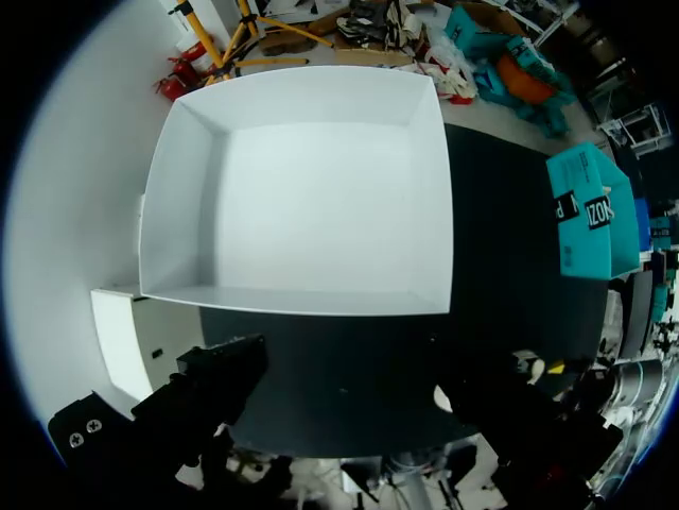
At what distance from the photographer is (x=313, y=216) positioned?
13.46 inches

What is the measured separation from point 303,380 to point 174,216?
0.35 m

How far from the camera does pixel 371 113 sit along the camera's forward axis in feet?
1.01

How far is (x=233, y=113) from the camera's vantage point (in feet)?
0.93

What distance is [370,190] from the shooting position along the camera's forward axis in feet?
1.12

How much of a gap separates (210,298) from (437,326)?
0.35 m

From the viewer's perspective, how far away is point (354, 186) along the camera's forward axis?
34.1 centimetres

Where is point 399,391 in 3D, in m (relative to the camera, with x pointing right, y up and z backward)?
(0.096, -0.235, -0.348)

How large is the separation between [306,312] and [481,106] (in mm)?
1722

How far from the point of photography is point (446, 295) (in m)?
0.21

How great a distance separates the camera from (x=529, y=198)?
0.35m

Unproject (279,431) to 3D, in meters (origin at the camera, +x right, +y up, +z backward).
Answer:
(-0.136, -0.350, -0.347)

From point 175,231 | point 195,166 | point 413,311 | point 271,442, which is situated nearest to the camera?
point 413,311

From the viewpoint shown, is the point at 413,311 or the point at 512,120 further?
the point at 512,120

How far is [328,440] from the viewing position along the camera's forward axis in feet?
1.14

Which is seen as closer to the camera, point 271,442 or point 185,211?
point 185,211

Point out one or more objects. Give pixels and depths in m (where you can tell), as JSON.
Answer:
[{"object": "white box", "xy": [308, 201], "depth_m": 0.341}, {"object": "teal shoebox", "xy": [588, 211]}]

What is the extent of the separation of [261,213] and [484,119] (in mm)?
1570
